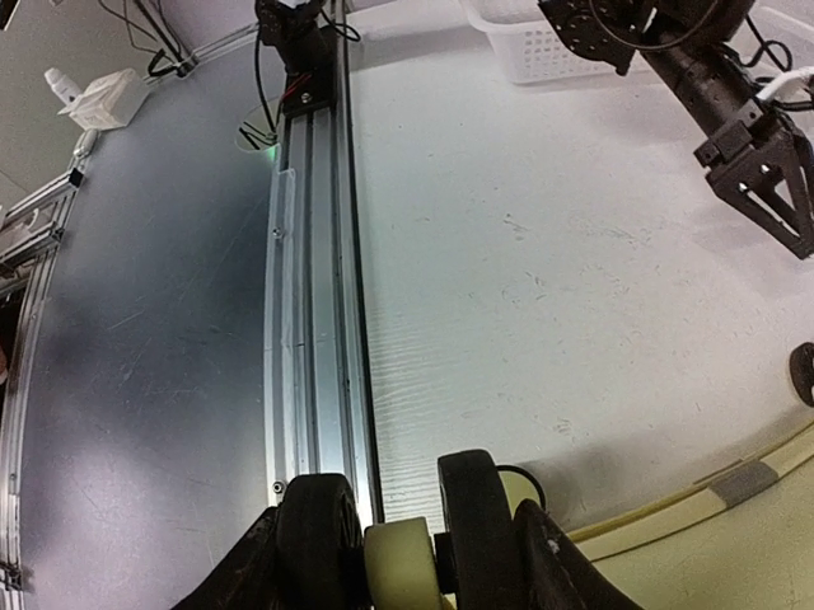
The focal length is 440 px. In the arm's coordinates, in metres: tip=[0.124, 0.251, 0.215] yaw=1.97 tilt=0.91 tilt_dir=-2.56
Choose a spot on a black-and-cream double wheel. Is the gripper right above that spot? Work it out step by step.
Black-and-cream double wheel: at (473, 515)
Where the gripper would land: (400, 525)
Error right in the image ≈ 0.018 m
Error up in the image ≈ 0.002 m
Image right, in the arm's axes = (cos(yaw), sin(yaw)) = (cos(1.97), sin(1.97)) = (-0.389, 0.921)
Image up, in the arm's axes = (-sin(yaw), cos(yaw)) = (-0.921, -0.389)
Move = error right × image right + error up × image up = 0.018 × (-0.389, 0.921) + 0.002 × (-0.921, -0.389) = (-0.009, 0.016) m
Goal = tip + move = (0.124, 0.251) + (-0.009, 0.016) = (0.115, 0.267) m
Distance to move = √((-0.009)² + 0.016²) = 0.018 m
Lined up (within 0.02 m)? 0.018 < 0.02, so yes
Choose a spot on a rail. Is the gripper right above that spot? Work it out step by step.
Rail: at (312, 291)
Where the gripper would land: (400, 525)
Error right in the image ≈ -0.132 m
Error up in the image ≈ 0.185 m
Image right, in the arm's axes = (cos(yaw), sin(yaw)) = (cos(1.97), sin(1.97)) = (-0.389, 0.921)
Image up, in the arm's axes = (-sin(yaw), cos(yaw)) = (-0.921, -0.389)
Move = error right × image right + error up × image up = -0.132 × (-0.389, 0.921) + 0.185 × (-0.921, -0.389) = (-0.119, -0.194) m
Goal = tip + move = (0.124, 0.251) + (-0.119, -0.194) = (0.005, 0.057) m
Distance to move = √((-0.119)² + (-0.194)²) = 0.228 m
Lined up (within 0.02 m)? 0.228 ≥ 0.02, so no
